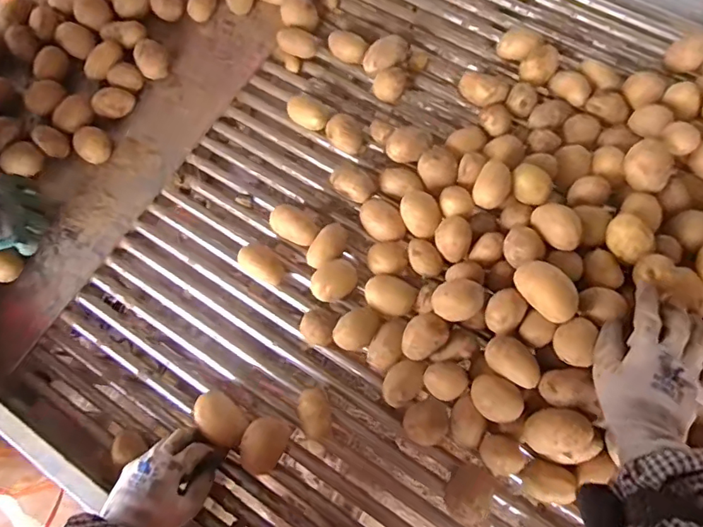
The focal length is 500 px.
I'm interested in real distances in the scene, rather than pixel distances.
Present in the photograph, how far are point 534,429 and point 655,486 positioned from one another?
5.77 inches

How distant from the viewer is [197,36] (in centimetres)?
79.8

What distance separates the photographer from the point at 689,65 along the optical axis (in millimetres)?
677

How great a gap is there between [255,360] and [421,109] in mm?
427

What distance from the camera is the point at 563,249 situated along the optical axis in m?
0.57

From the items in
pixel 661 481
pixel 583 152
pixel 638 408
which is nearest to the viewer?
pixel 661 481

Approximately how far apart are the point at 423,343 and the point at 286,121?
0.40 metres

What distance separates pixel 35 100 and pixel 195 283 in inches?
15.34

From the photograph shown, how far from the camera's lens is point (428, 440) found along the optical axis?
571 mm

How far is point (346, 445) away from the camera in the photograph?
2.008 ft

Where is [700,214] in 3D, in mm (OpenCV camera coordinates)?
(415, -59, 593)

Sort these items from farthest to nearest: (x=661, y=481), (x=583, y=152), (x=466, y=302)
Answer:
(x=583, y=152), (x=466, y=302), (x=661, y=481)

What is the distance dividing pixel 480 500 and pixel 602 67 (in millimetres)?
583

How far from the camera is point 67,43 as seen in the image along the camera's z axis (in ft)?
2.55

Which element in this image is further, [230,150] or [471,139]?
[230,150]

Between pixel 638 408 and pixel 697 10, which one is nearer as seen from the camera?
pixel 638 408

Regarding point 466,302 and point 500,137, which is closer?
point 466,302

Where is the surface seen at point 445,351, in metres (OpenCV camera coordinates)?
(0.113, 0.106, 0.599)

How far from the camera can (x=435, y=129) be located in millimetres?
716

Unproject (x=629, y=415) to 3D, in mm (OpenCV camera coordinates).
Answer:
(252, 138, 453)

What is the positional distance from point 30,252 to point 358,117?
1.616ft

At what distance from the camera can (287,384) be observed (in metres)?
0.63

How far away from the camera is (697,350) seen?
492 millimetres
